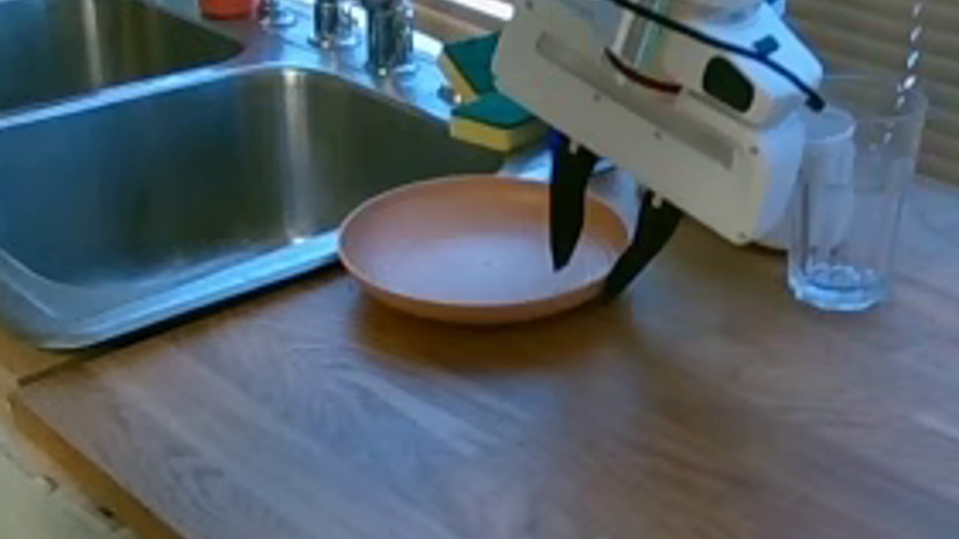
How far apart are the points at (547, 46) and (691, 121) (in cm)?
10.3
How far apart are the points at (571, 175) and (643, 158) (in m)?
0.06
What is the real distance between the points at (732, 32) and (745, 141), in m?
0.06
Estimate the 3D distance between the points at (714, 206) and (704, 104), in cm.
6.2
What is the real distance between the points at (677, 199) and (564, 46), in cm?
11.0
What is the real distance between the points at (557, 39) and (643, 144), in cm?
8.0
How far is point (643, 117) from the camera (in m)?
0.76
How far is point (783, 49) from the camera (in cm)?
72.3
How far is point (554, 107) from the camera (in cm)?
79.5
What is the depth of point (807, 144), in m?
0.74
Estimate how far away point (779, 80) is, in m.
0.70
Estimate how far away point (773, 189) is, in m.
0.73
